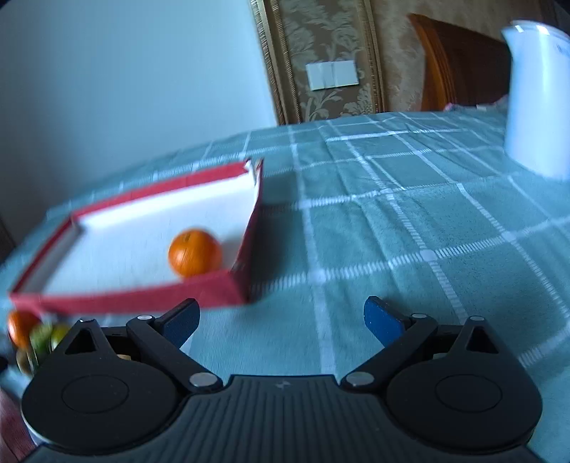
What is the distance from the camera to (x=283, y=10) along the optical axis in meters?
0.586

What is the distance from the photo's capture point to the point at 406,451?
3.2 centimetres

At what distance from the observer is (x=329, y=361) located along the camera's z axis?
13.5cm

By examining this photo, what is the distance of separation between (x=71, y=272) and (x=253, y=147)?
0.377 m

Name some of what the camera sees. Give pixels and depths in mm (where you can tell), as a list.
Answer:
- white kettle [540,96]
- box [143,297]: 170 mm

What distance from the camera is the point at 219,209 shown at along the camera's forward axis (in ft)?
0.965

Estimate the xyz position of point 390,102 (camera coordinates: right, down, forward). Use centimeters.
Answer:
(42.8, -53.9, 89.2)

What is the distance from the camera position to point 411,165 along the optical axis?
0.312 metres

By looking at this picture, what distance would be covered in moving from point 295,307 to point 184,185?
231 mm

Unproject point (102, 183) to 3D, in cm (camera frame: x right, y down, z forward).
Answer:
(-48.0, -14.7, 58.3)

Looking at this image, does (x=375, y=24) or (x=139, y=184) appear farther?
(x=375, y=24)

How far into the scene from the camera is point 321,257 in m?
0.205

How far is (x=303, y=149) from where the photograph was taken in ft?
1.381

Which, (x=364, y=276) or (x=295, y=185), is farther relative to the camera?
(x=295, y=185)

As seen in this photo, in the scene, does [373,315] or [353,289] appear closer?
[373,315]

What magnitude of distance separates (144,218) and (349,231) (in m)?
0.258

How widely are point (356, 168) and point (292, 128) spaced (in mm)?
292

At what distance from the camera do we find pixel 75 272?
0.253 m
